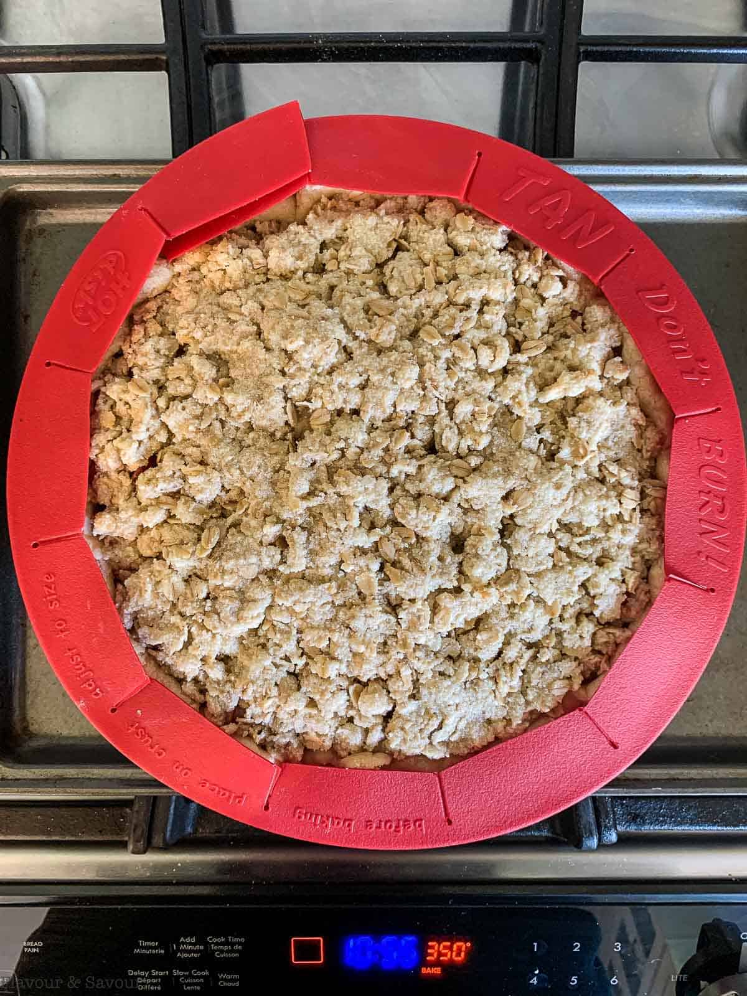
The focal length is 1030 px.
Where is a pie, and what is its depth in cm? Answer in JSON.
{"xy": [378, 479], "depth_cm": 38.9}
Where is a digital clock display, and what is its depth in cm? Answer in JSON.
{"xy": [403, 952], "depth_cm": 41.9}
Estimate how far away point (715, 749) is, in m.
0.444
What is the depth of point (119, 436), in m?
0.393
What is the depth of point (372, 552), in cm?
39.0
